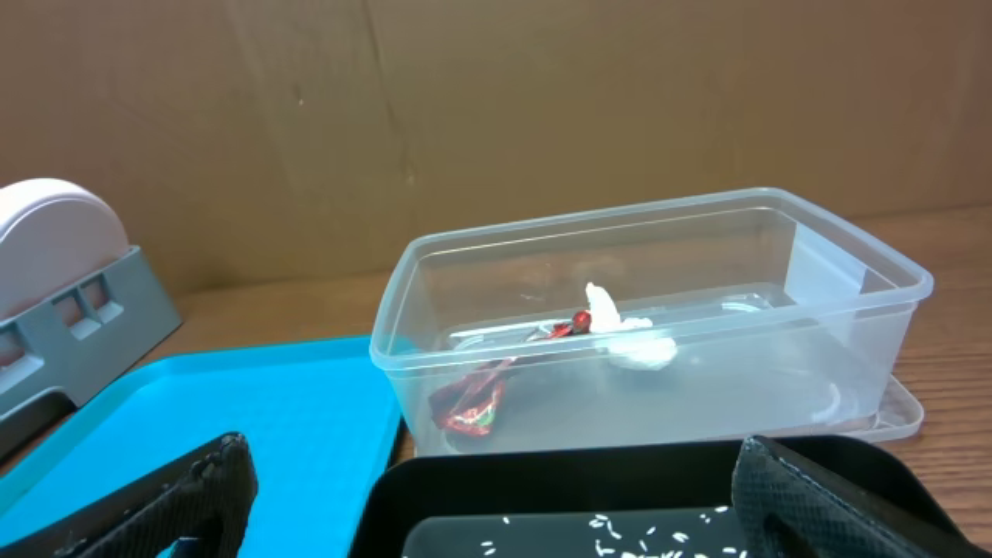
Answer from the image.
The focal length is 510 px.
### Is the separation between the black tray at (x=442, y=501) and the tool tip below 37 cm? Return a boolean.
true

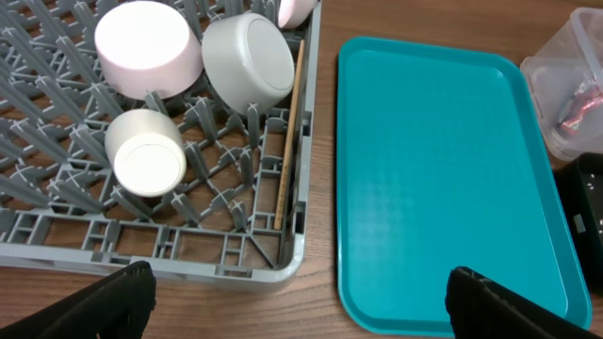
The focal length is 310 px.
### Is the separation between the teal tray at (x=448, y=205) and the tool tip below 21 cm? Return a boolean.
false

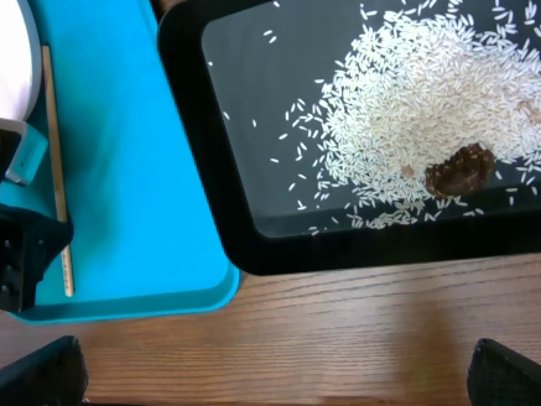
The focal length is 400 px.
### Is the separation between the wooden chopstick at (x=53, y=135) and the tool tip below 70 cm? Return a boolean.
true

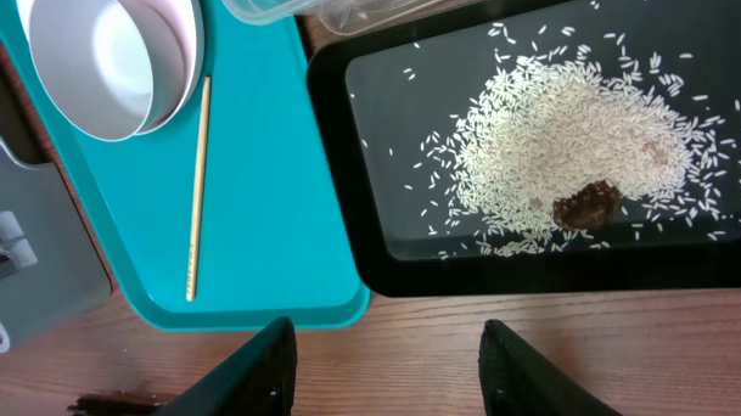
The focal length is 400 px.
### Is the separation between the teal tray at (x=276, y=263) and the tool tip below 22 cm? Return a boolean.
false

